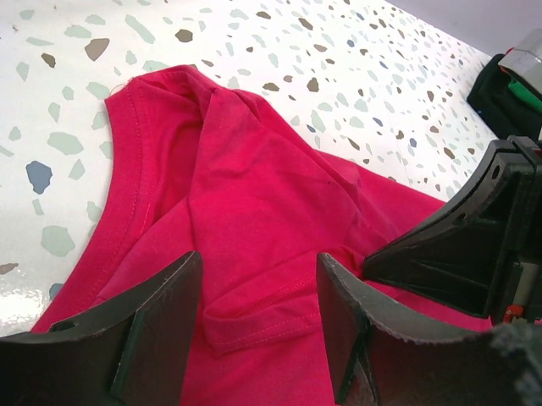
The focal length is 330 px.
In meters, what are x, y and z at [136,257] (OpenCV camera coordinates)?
(-0.078, 0.029, 0.184)

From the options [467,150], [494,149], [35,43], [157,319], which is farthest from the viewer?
[467,150]

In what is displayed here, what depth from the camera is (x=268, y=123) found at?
0.845 ft

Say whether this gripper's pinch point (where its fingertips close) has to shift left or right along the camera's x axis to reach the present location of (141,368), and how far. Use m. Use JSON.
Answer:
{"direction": "left", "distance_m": 0.024}

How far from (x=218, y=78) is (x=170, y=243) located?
0.558 feet

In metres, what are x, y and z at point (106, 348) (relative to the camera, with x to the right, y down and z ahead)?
(-0.033, 0.027, 0.062)

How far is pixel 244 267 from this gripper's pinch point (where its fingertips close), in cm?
7.1

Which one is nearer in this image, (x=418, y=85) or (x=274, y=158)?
(x=274, y=158)

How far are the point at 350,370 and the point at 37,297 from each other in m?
0.167

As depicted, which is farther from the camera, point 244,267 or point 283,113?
point 283,113

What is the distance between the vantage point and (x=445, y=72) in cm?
54.6

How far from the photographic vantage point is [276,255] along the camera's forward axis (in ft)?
0.761

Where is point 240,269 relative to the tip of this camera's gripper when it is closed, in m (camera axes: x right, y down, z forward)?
(-0.015, 0.017, 0.067)

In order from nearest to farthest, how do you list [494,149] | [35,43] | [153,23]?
[494,149] → [35,43] → [153,23]

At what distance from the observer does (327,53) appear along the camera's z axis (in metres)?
0.399

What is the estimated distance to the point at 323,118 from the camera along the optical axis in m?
0.344

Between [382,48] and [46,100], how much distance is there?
16.84 inches

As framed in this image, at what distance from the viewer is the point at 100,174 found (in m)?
0.212

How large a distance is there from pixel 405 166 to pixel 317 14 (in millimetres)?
229

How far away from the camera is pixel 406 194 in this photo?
347 millimetres

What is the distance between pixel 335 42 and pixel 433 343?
441 millimetres

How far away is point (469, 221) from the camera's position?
7.25 inches

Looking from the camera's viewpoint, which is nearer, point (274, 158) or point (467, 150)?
point (274, 158)

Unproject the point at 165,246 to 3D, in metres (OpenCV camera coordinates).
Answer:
(-0.066, 0.024, 0.195)

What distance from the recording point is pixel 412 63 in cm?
50.1

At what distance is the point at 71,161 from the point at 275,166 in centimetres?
13.7

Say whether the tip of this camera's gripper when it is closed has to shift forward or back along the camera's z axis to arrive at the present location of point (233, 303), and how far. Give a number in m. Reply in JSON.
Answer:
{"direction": "forward", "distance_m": 0.052}
